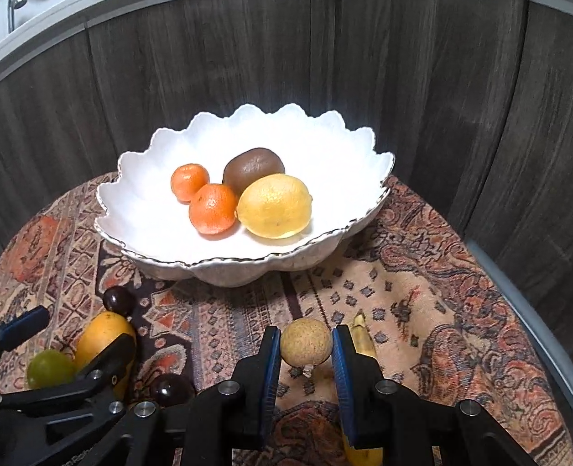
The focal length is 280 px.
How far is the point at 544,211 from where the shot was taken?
193mm

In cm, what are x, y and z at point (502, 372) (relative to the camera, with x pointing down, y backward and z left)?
(9.4, -13.5, -15.1)

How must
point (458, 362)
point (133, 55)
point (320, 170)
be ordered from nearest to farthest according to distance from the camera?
point (458, 362), point (320, 170), point (133, 55)

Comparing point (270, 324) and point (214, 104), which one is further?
point (214, 104)

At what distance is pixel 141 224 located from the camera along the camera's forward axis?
9.97 inches

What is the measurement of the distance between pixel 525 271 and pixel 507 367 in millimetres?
157

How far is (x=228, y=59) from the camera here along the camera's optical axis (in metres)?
0.429

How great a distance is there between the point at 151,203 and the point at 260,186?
0.465ft

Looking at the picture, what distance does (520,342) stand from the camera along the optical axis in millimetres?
142

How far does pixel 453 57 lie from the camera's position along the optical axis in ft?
0.775

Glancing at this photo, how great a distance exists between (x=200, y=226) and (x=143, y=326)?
0.328 ft

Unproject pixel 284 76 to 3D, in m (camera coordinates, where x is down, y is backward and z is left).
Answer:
(-0.304, -0.487, 0.009)

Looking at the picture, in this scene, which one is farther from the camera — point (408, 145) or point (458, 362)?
point (408, 145)

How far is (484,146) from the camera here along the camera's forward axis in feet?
0.805

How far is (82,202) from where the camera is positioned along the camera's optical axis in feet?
1.113

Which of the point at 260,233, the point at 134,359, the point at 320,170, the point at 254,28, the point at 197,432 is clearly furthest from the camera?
the point at 254,28

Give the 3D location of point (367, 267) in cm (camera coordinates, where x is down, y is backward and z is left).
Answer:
(2.8, -22.6, -6.7)

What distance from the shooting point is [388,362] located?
0.538ft

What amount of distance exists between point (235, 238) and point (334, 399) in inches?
6.42

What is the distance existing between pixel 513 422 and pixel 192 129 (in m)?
0.432

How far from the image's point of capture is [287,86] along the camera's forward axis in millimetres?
503

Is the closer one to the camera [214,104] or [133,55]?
[133,55]

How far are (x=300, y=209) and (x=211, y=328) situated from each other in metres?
0.114
